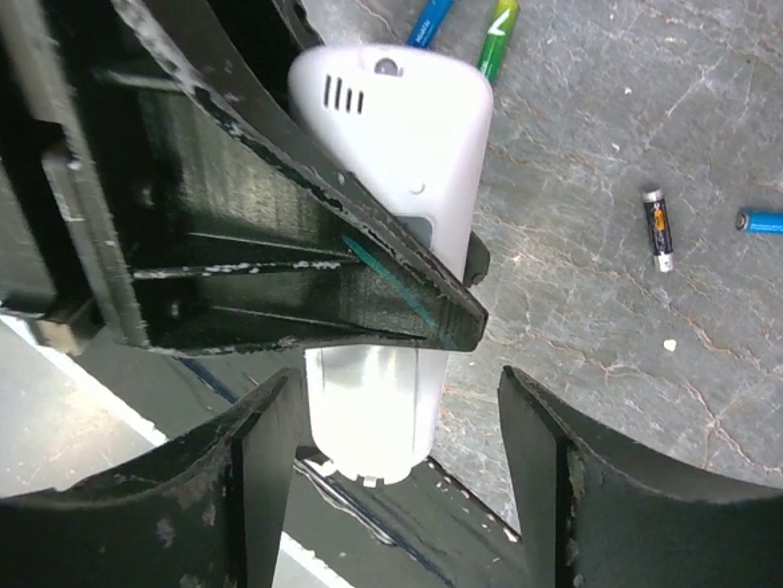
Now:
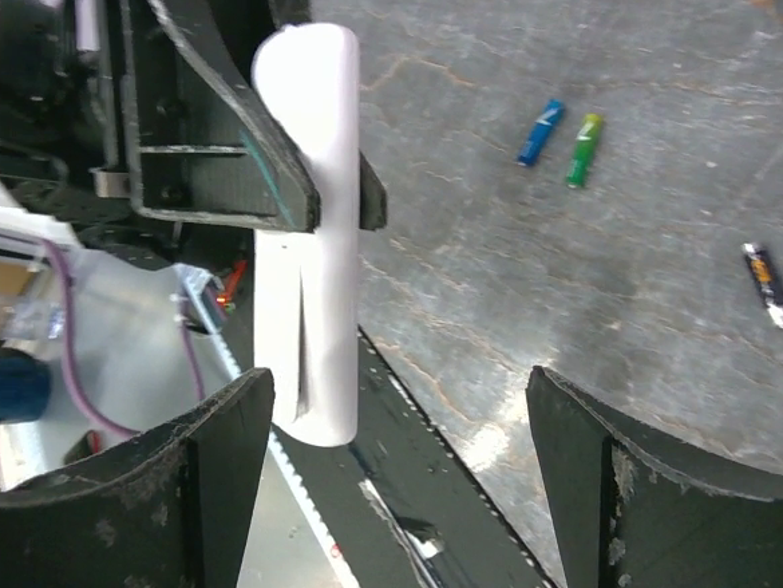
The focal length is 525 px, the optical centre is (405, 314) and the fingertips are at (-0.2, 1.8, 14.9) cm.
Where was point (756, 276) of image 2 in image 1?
[654, 224]
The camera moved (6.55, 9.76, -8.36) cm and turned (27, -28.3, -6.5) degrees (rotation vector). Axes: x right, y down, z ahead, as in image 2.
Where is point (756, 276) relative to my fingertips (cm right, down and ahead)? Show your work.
In image 1: (654, 224)
Lens distortion: small
Without the rotation = (654, 224) rotated by (-27, 28.3, 6.5) degrees = (1155, 574)
Shift in x = 1155 - 756 = 399 px
Pixels from centre = 1155 - 405 = 750 px
Depth = (focal length * move right - pixels from centre * move ahead) / shift = (525 * 6.55 - 750 * (-8.36)) / 399 = (3438.75 - (-6270)) / 399 = 9708.75 / 399 = 24.3 cm
Right of the camera ≈ 16.5 cm
Down from the camera ≈ -1.8 cm
Offset = (right, down, depth) - fingertips = (16.5, -1.8, 24.3) - (-0.2, 1.8, 14.9) = (16.7, -3.6, 9.4) cm
Between the fingers? no
